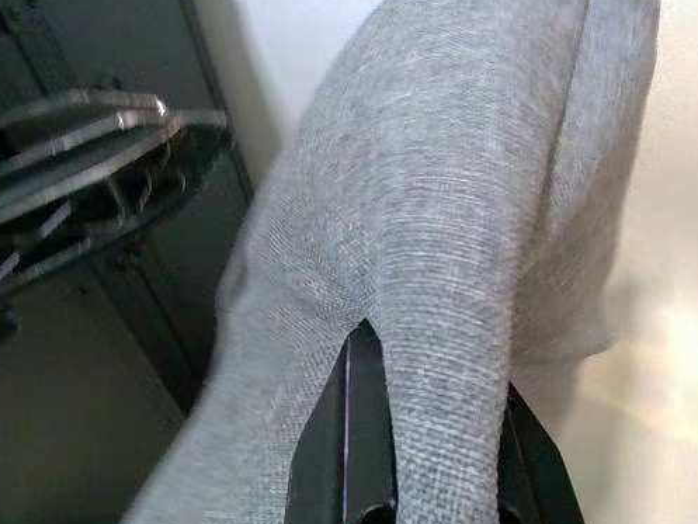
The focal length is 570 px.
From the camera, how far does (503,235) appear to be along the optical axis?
0.272ft

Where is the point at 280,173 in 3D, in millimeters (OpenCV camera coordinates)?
(-19, -24, 157)

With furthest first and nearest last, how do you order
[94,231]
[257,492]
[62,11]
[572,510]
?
1. [62,11]
2. [94,231]
3. [257,492]
4. [572,510]

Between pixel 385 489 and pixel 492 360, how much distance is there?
0.067 feet

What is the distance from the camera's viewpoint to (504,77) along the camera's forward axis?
112 mm

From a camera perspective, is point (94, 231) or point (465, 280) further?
point (94, 231)

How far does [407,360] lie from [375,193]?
0.120 ft

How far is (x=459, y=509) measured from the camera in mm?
63

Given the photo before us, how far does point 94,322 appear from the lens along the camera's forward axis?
0.458 m

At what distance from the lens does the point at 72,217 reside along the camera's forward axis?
0.495 ft

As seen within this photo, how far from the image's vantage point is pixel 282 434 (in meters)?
0.113

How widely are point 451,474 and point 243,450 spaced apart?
65 millimetres

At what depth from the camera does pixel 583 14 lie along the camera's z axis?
0.143 m

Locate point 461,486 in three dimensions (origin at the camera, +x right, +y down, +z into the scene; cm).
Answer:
(1.3, 2.5, 6.5)

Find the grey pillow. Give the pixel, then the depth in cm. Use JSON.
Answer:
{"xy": [444, 291], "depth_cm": 7.5}

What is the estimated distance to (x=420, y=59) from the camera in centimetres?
11.9

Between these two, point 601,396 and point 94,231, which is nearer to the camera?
point 94,231

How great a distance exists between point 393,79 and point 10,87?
0.344 meters
